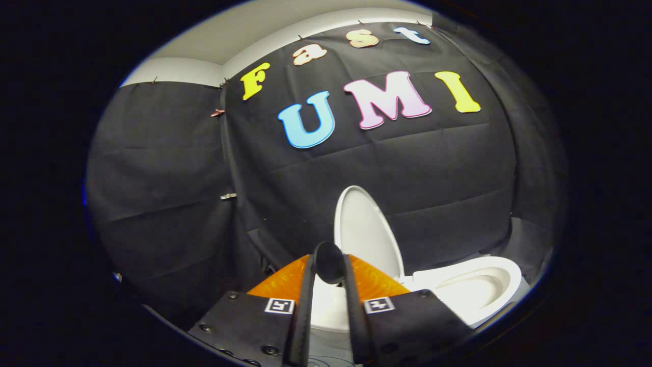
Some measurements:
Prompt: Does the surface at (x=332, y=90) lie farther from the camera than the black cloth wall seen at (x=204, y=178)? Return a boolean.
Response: false

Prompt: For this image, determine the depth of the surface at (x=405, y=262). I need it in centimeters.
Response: The surface at (x=405, y=262) sits about 74.8 centimeters away.

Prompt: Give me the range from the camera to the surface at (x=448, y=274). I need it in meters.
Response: It's 0.378 meters away.

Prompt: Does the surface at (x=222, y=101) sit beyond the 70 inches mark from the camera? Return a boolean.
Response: false

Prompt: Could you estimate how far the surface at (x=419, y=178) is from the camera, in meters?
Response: Depth: 0.660 meters.

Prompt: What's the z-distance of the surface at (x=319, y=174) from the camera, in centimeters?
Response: Maybe 80.7 centimeters.

